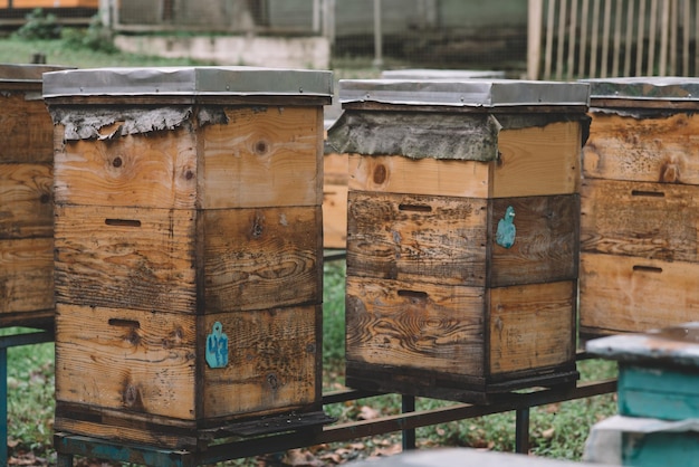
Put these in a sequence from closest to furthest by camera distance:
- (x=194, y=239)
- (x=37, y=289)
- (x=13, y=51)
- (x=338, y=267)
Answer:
(x=194, y=239)
(x=37, y=289)
(x=338, y=267)
(x=13, y=51)

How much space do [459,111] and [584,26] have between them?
30.0 feet

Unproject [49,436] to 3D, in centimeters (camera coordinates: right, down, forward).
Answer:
(-155, 105, 648)

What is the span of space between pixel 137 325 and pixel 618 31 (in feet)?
33.7

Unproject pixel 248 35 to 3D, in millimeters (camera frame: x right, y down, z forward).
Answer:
(-1229, -2410, 15258)

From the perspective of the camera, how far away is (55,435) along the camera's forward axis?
171 inches

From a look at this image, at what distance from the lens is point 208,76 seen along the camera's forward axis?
159 inches

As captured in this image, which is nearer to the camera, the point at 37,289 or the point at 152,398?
the point at 152,398

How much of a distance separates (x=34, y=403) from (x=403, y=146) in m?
3.35

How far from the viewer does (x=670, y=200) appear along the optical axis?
5.27 m

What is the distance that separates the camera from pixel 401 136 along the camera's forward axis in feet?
15.4

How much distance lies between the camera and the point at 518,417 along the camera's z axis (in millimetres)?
5055

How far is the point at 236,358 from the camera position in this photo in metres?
4.16

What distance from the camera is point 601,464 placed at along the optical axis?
2.75 meters

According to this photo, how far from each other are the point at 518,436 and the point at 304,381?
3.74 feet

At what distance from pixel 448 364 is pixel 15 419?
10.0ft

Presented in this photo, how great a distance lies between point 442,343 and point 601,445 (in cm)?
187

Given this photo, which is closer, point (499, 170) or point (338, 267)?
point (499, 170)

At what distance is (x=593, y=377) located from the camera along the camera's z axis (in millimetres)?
7875

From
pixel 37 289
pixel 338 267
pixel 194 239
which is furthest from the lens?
pixel 338 267

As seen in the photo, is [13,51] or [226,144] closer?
[226,144]

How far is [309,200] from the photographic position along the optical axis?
4.38 meters

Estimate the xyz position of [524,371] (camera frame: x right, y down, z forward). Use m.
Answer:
(0.66, 0.52, 4.73)
